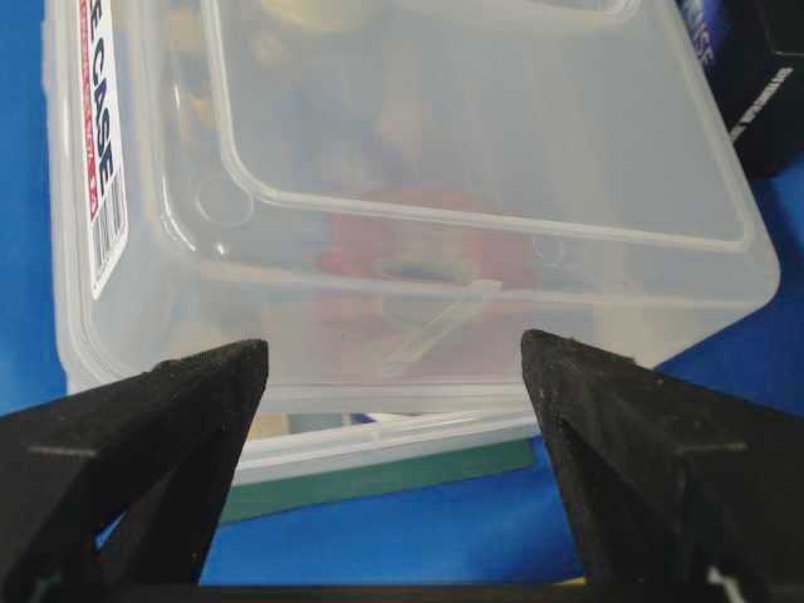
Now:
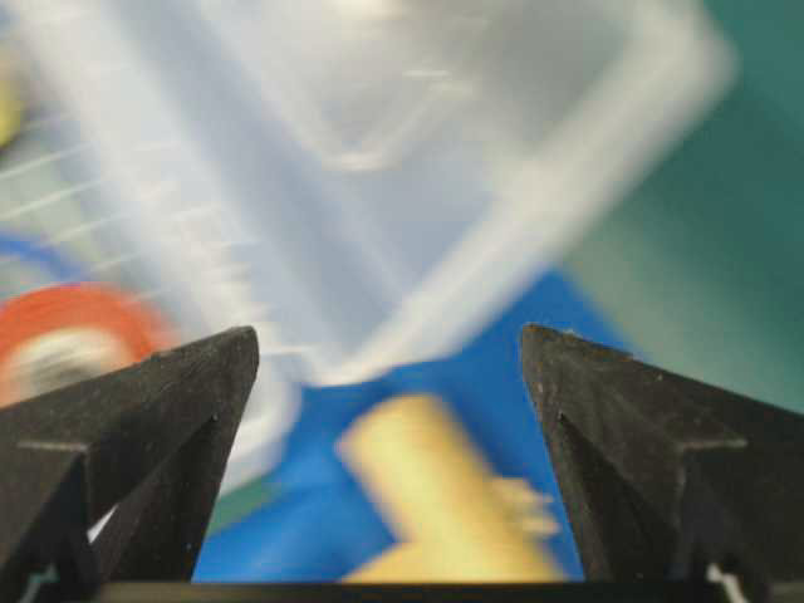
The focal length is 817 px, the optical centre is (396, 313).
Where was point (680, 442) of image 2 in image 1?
on the gripper
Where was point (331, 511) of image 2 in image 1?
hidden
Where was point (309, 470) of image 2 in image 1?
hidden
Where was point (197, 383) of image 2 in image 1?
on the gripper
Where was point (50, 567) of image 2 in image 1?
on the gripper
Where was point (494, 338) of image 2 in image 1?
out of view
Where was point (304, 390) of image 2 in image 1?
hidden
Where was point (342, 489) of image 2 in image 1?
hidden
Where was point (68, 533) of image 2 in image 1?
on the gripper
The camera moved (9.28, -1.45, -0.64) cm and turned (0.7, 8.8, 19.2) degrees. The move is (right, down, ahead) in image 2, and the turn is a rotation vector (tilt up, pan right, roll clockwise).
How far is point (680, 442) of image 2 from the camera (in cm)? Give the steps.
In image 1: it moves with the camera, so can't triangulate
Estimated depth ≈ 9.0 cm
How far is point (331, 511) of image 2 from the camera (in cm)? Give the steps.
In image 1: hidden, so can't triangulate
Estimated depth ≈ 35.0 cm
